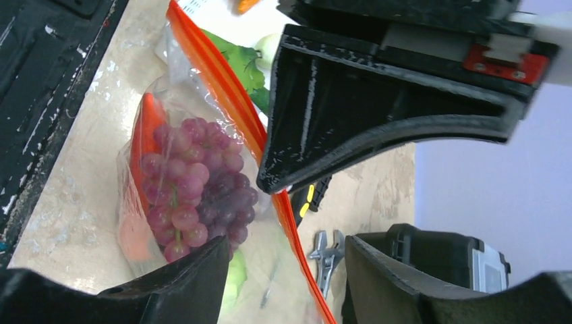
What's the range from the camera to the surface at column 379, row 36? Use a full sentence.
Answer:
The depth at the surface at column 379, row 36 is 113 millimetres.
In this picture, how far from the camera is the surface at column 66, row 273? Use a full sentence.
Answer:
The surface at column 66, row 273 has a depth from the camera of 280 millimetres.
Please verify whether the lens is less than 1000 millimetres from the surface at column 555, row 94.
Answer:
yes
